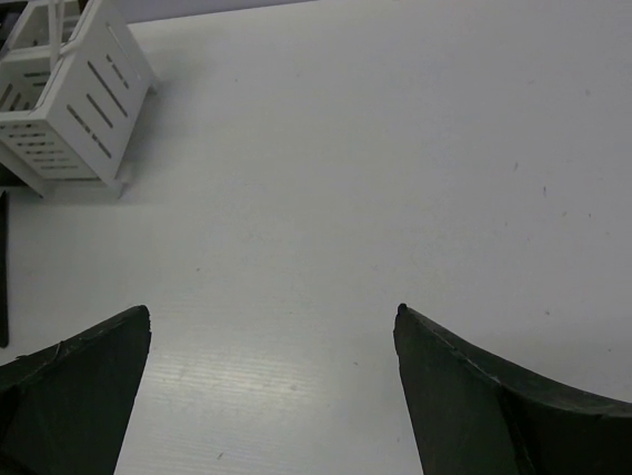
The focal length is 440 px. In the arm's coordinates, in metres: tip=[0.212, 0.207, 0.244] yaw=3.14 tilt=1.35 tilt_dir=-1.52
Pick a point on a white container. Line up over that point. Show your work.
White container: pixel (58, 127)
Where the gripper would land: (347, 416)
Error right in the picture ≈ -0.246 m
Error up in the picture ≈ 0.253 m
Picture right, in the arm's axes = (cos(yaw), sin(yaw)) = (cos(3.14), sin(3.14)) = (-1.000, 0.002)
Picture up, in the arm's axes = (-sin(yaw), cos(yaw)) = (-0.002, -1.000)
Move = error right · picture right + error up · picture up = -0.246 · (-1.000, 0.002) + 0.253 · (-0.002, -1.000) = (0.245, -0.253) m
Goal = tip + move = (0.212, 0.207) + (0.245, -0.253) = (0.457, -0.046) m
Length of the move = √(0.245² + (-0.253)²) = 0.352 m
Lined up before moving (within 0.02 m)? 0.352 ≥ 0.02, so no
